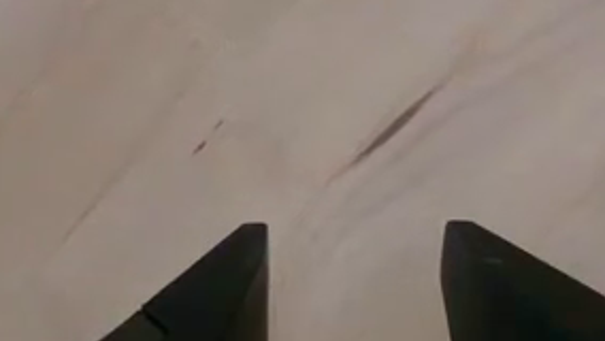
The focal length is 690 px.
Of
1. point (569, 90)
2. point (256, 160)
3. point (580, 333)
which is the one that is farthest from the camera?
point (256, 160)

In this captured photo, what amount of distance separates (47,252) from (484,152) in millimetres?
126

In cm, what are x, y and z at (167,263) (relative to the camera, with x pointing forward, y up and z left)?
(18.9, -2.5, 3.7)

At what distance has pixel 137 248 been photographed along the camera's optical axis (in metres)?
0.193

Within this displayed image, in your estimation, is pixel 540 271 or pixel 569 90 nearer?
pixel 540 271

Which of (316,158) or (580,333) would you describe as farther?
(316,158)

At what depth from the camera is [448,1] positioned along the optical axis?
0.179 meters

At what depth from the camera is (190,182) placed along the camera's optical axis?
0.629ft

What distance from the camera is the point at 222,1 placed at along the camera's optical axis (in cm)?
19.9

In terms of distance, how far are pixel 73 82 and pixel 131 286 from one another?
66mm

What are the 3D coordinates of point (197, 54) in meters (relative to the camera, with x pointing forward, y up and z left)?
(0.198, 0.034, 0.031)

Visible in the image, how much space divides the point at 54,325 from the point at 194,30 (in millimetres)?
94

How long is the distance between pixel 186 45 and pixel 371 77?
57 mm

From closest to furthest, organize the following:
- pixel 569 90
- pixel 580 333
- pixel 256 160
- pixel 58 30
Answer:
pixel 580 333, pixel 569 90, pixel 256 160, pixel 58 30

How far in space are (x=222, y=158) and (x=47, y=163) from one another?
0.189 ft

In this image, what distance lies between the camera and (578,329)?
7.0 cm

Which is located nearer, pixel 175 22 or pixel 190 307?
pixel 190 307

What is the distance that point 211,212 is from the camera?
188 millimetres

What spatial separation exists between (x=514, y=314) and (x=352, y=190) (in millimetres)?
101

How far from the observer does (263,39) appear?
0.193 metres

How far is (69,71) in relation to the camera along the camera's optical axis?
0.211m

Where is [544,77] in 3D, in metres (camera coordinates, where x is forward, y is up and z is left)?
(0.169, 0.023, -0.059)

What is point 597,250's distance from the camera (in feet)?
0.521
